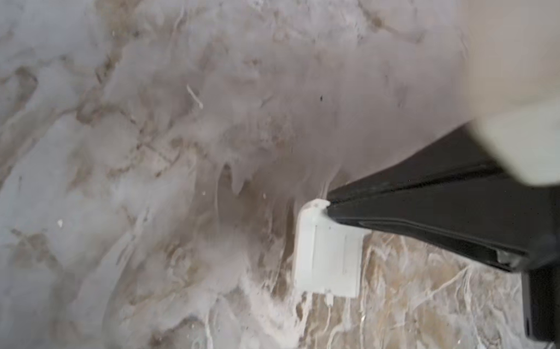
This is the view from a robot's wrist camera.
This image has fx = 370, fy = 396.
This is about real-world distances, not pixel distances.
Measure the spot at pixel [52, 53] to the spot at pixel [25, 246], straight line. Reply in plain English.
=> Estimated: 107 mm.
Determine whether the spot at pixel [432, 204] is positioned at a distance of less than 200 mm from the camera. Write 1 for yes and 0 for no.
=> 1
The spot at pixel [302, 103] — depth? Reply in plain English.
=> Maybe 296 mm.
